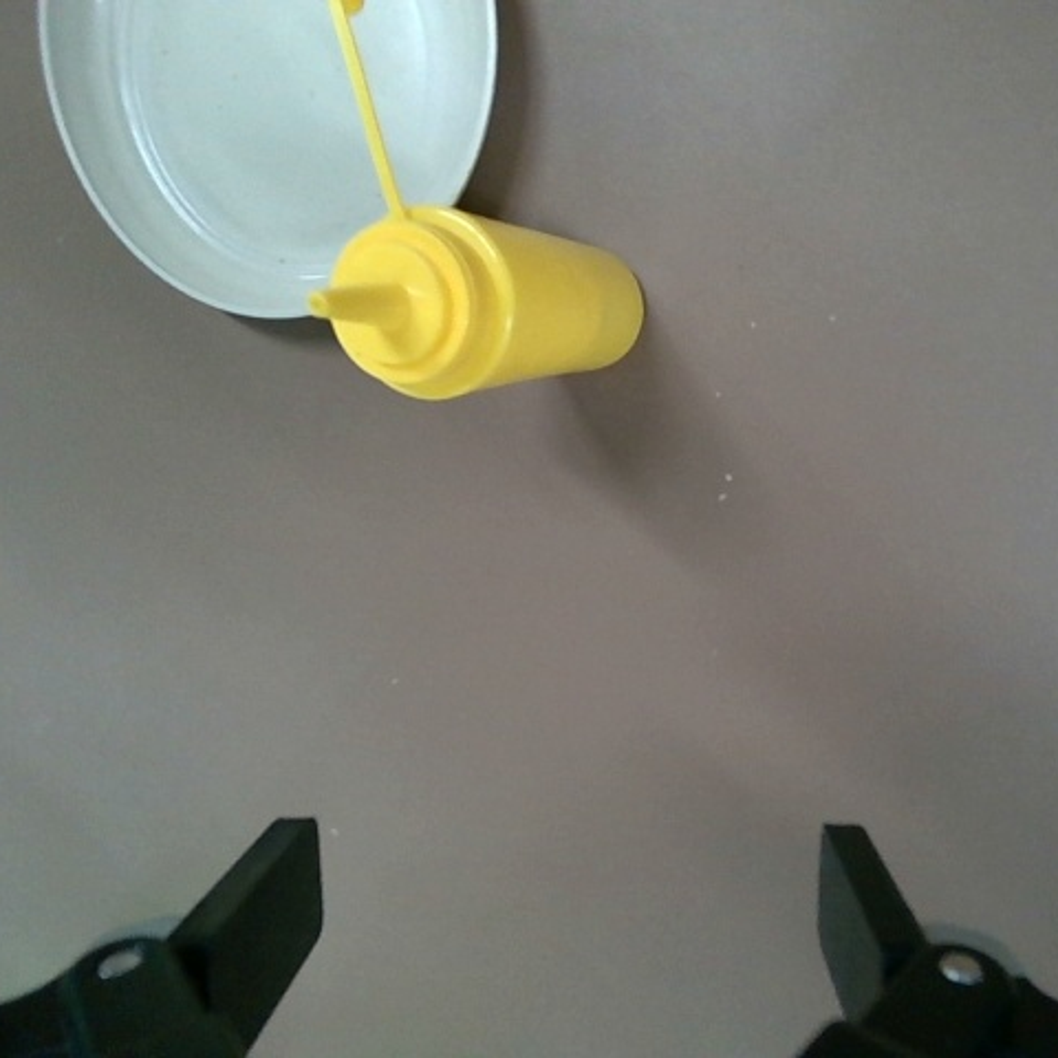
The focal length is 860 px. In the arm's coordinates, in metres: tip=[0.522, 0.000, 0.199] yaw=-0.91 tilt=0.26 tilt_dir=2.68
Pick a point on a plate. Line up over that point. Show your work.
Plate: at (203, 111)
Spot straight below the gripper: (716, 570)
Error right in the image ~ -0.217 m
Error up in the image ~ 0.188 m
Image right, in the arm's axes = (cos(yaw), sin(yaw)) = (cos(-0.91), sin(-0.91)) = (0.614, -0.790)
Image up, in the arm's axes = (-sin(yaw), cos(yaw)) = (0.790, 0.614)
Move = error right * image right + error up * image up = -0.217 * (0.614, -0.790) + 0.188 * (0.790, 0.614) = (0.015, 0.287) m
Goal = tip + move = (0.522, 0.000) + (0.015, 0.287) = (0.537, 0.287) m
Length of the move = sqrt(0.015**2 + 0.287**2) = 0.287 m
Already lined up (within 0.02 m)? 0.287 >= 0.02, so no
